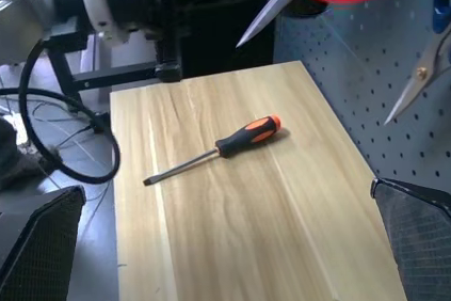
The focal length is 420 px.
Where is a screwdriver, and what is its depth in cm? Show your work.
Position in the image: (259, 129)
Endpoints: (149, 185), (279, 120)
Apparent size = √((279 - 149)² + (185 - 120)²) = 145 px
Physical size ≈ 17.5 cm
Depth = focal length · physical size / apparent size = 420 · 17.5 / 145 = 50.7 cm
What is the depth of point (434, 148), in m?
0.35
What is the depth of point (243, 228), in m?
0.43
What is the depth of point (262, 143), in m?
0.52
